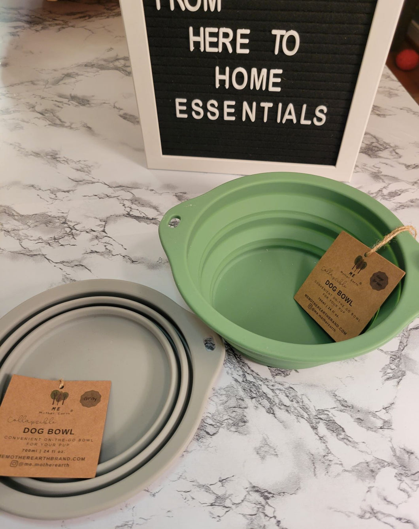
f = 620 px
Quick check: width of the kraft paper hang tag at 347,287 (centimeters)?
about 6.1 cm
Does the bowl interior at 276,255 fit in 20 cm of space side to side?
yes
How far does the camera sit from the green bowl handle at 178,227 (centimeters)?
about 40.0 cm
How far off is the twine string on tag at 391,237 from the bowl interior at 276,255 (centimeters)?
about 10.1 cm
